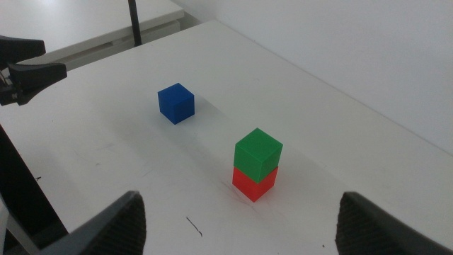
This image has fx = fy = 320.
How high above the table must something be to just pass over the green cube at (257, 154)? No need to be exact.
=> Its top is 108 mm up.
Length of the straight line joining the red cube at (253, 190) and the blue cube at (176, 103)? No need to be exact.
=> That's roughly 219 mm.
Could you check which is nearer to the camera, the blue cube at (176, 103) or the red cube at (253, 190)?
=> The red cube, it seems.
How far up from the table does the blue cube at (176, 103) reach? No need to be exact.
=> It stands 55 mm high.
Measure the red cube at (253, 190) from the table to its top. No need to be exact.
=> It's 48 mm tall.
